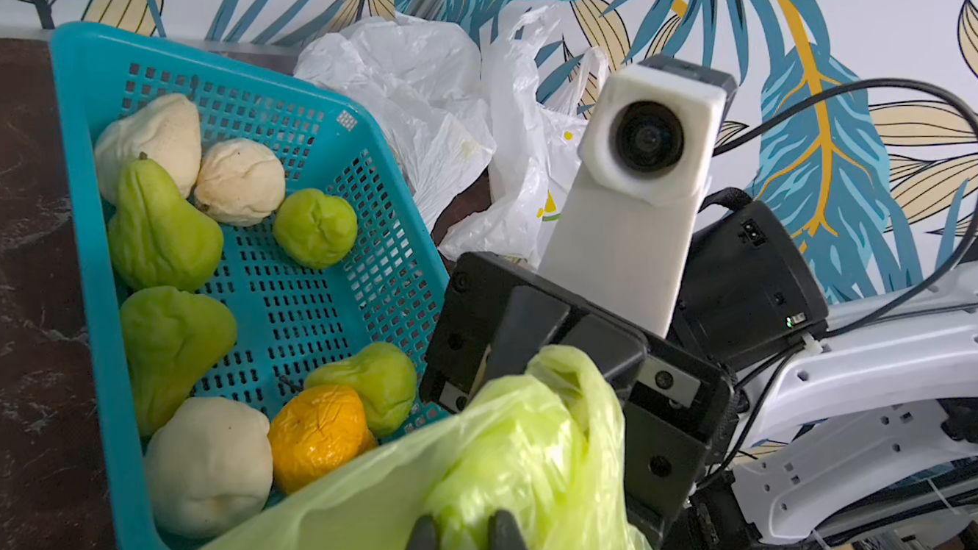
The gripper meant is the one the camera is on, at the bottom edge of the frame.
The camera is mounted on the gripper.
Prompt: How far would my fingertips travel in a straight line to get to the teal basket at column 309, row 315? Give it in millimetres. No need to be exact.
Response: 387

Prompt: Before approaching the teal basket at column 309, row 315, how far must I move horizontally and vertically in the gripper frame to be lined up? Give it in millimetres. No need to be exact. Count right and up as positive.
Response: -140, -167

